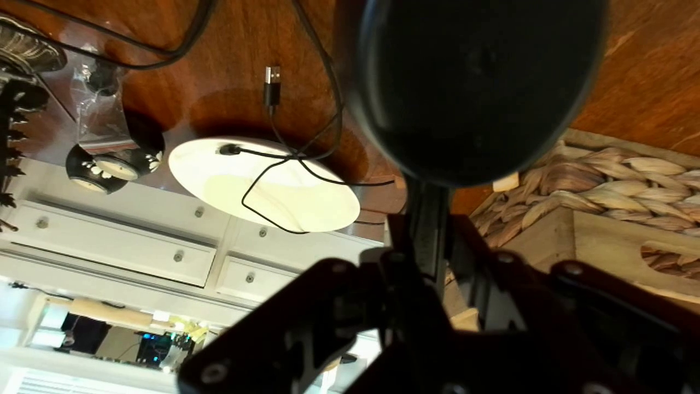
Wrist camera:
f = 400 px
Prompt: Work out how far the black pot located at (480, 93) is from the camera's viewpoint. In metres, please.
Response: 0.126 metres

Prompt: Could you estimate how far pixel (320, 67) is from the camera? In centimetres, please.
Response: 31.2 centimetres

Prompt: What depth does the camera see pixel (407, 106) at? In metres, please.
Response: 0.126 metres

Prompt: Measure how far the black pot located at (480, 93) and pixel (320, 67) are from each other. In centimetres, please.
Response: 20.9 centimetres

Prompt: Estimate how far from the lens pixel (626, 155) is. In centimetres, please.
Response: 31.4 centimetres

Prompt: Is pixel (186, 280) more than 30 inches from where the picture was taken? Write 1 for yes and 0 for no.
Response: 1

